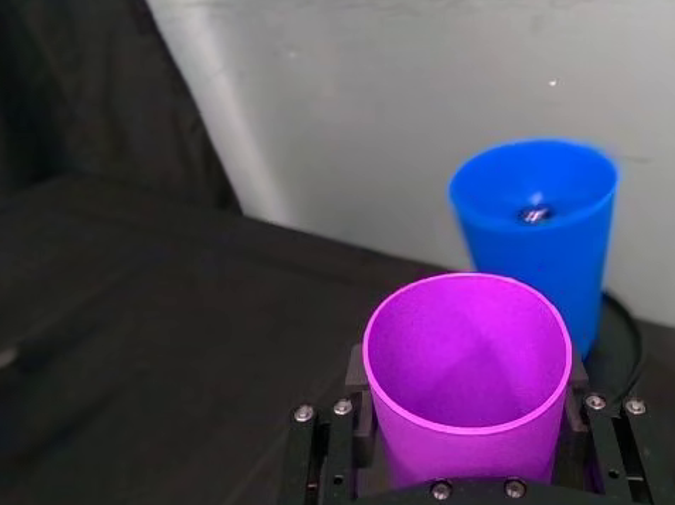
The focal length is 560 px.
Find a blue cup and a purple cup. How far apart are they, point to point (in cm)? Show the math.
Blue cup: pixel (532, 201), depth ≈ 24.5 cm
Purple cup: pixel (467, 351), depth ≈ 16.1 cm
Gap across the image ≈ 5.4 cm
Depth gap = 24.5 − 16.1 = 8.4 cm
Distance = √(gap across the image² + depth gap²) = √(5.4² + 8.4²) = 10.0 cm
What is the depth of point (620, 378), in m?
0.223
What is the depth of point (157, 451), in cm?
34.4
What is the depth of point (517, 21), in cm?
63.0
